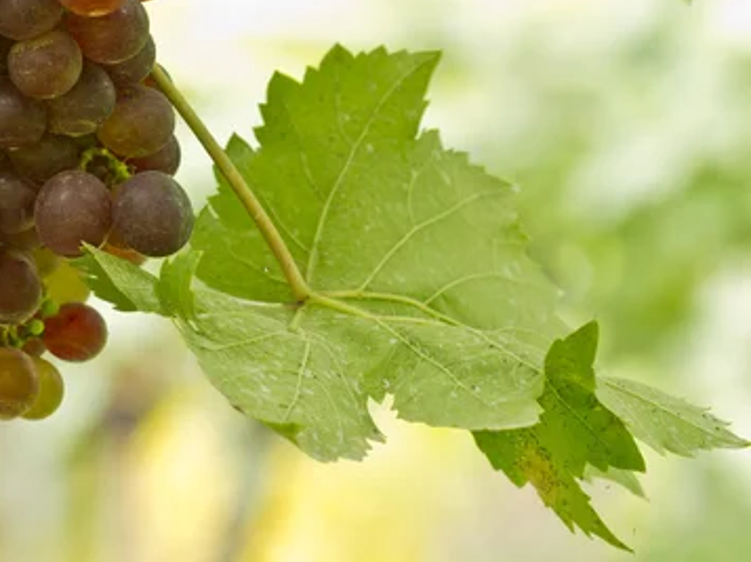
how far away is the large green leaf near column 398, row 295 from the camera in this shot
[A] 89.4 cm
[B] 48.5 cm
B
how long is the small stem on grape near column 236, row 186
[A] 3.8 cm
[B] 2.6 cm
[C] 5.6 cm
C
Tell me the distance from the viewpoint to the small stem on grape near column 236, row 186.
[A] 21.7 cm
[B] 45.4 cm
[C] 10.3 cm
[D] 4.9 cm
B
